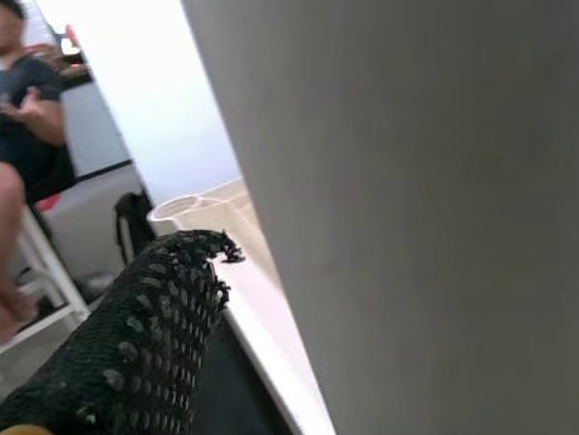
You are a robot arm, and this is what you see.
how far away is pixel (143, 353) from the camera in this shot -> 66 mm
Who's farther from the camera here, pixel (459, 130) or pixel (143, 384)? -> pixel (143, 384)
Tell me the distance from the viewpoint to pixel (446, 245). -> 41 mm
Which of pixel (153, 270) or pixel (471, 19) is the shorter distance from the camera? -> pixel (471, 19)
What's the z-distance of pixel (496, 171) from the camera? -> 38 mm
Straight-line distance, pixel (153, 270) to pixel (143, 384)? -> 17 mm
